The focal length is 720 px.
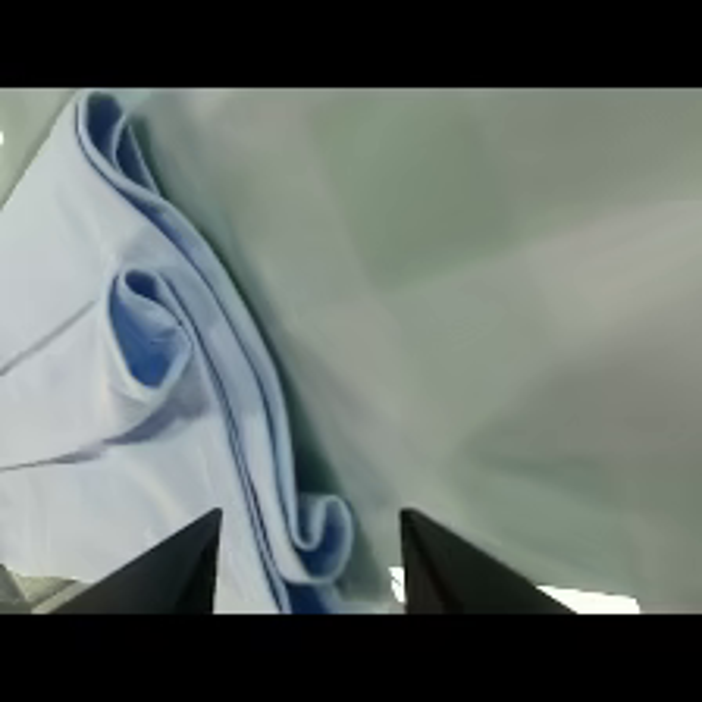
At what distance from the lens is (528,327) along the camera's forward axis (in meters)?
0.147

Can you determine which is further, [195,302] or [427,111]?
[195,302]

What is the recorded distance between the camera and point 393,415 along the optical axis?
188mm

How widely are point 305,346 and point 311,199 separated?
0.142ft

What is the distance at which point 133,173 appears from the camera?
21.6cm

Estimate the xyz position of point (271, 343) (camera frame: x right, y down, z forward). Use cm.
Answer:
(-1.0, -1.4, 21.1)

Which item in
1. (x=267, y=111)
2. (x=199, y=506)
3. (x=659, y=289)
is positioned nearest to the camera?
(x=659, y=289)

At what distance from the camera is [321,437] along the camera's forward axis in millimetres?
215

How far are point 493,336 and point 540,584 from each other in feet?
0.215

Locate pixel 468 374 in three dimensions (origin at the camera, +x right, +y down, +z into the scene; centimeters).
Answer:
(3.7, -0.4, 16.3)

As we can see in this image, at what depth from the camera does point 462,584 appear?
0.481ft

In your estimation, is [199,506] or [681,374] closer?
[681,374]

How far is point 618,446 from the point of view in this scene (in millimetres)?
144

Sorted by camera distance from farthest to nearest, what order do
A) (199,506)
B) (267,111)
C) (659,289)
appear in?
(199,506)
(267,111)
(659,289)

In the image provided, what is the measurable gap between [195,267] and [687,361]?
13.7 centimetres

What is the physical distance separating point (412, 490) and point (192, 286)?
0.285 ft

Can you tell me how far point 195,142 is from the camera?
0.640 feet

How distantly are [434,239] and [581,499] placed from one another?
0.065 metres

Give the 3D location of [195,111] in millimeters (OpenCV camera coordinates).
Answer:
(-29, -73, 189)

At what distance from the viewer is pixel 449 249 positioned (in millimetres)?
152

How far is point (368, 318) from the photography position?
0.178m

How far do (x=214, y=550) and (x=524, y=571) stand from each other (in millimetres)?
78

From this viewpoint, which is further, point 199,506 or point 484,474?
point 199,506
